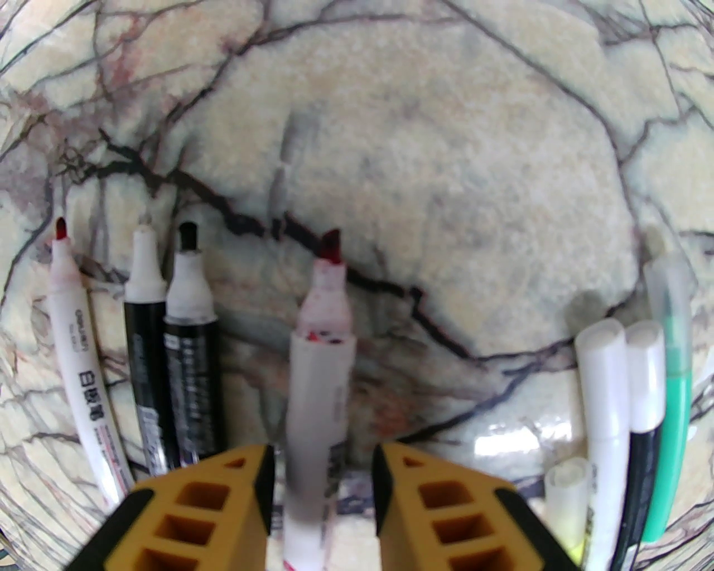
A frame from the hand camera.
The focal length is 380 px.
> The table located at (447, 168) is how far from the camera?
8.6 centimetres
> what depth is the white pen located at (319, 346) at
8.0 centimetres
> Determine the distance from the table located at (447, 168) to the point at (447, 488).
7.6 centimetres
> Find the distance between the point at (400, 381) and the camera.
9.3 centimetres
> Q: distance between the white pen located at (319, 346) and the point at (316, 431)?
2.2 centimetres
